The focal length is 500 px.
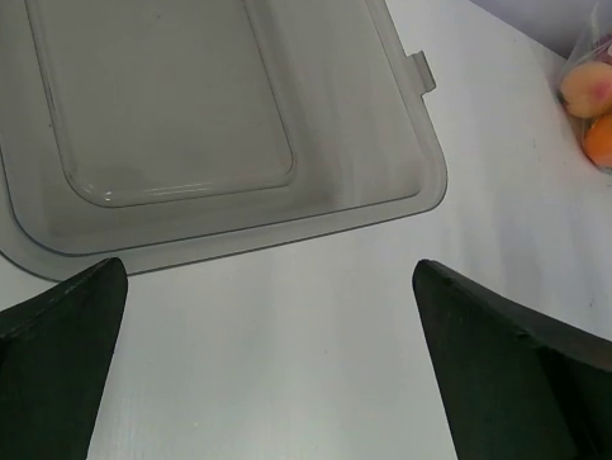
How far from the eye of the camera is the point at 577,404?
0.074 meters

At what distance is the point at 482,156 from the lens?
1.885 feet

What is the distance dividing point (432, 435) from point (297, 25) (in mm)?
371

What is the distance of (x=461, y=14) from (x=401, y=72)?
348 mm

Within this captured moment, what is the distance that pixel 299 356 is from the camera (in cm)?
35.7

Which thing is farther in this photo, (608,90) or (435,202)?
(608,90)

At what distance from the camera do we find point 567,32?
2.502 ft

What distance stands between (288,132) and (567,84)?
0.513 metres

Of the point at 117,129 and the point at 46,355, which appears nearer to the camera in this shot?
the point at 46,355

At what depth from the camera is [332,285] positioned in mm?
394

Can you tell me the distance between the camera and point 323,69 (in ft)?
1.430

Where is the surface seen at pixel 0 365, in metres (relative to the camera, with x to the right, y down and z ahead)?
(-0.051, 0.023, 0.080)

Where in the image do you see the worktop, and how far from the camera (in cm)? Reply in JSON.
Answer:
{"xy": [290, 346], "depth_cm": 35.6}

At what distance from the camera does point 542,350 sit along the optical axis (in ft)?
0.279

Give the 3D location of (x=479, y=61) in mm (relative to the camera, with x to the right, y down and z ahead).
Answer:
(224, -219, 642)

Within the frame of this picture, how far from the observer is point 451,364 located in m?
0.124

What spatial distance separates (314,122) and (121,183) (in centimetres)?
18.8

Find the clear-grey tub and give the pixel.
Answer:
(189, 93)

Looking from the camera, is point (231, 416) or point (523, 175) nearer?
point (231, 416)
